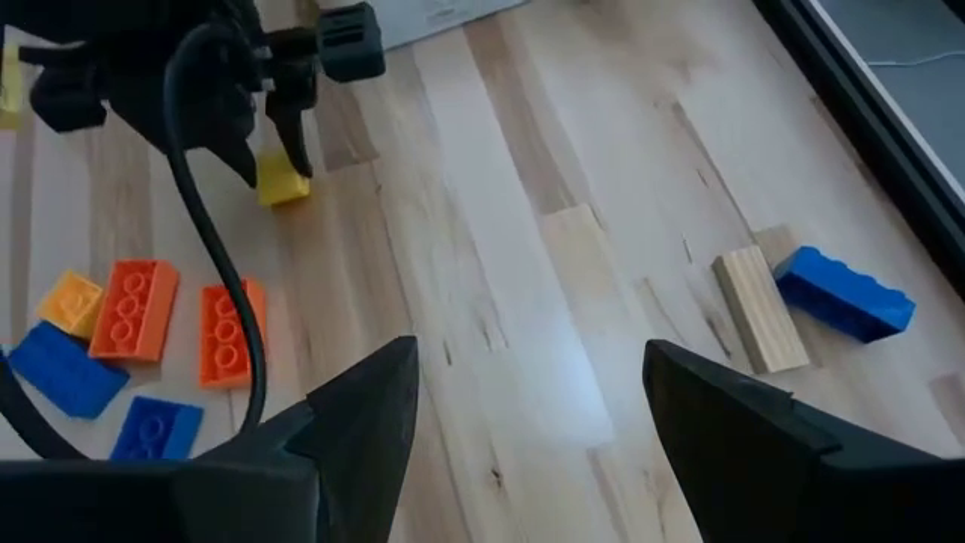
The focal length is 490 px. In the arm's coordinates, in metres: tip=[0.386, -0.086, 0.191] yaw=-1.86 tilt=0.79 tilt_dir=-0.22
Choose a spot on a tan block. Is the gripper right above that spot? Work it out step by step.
Tan block: at (750, 308)
Spot straight below the gripper: (531, 442)
Offset right in the image ≈ 0.131 m
Offset up in the image ≈ 0.072 m
Image right, in the arm's axes = (cos(yaw), sin(yaw)) = (cos(-1.86), sin(-1.86)) = (-0.285, -0.958)
Image up, in the arm's axes = (-sin(yaw), cos(yaw)) = (0.958, -0.285)
Move = offset right × image right + offset up × image up = 0.131 × (-0.285, -0.958) + 0.072 × (0.958, -0.285) = (0.032, -0.146) m
New position = tip + move = (0.386, -0.086) + (0.032, -0.146) = (0.418, -0.232) m
Length of the move = √(0.032² + (-0.146)²) = 0.149 m
Lined up (within 0.02 m)? 0.149 ≥ 0.02, so no
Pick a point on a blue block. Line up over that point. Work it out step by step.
Blue block: at (845, 291)
Spot straight below the gripper: (531, 442)
Offset right in the image ≈ 0.176 m
Offset up in the image ≈ 0.074 m
Image right, in the arm's axes = (cos(yaw), sin(yaw)) = (cos(-1.86), sin(-1.86)) = (-0.285, -0.958)
Image up, in the arm's axes = (-sin(yaw), cos(yaw)) = (0.958, -0.285)
Move = offset right × image right + offset up × image up = 0.176 × (-0.285, -0.958) + 0.074 × (0.958, -0.285) = (0.021, -0.190) m
New position = tip + move = (0.386, -0.086) + (0.021, -0.190) = (0.407, -0.276) m
Length of the move = √(0.021² + (-0.190)²) = 0.191 m
Lined up before the move (within 0.02 m)? 0.191 ≥ 0.02, so no
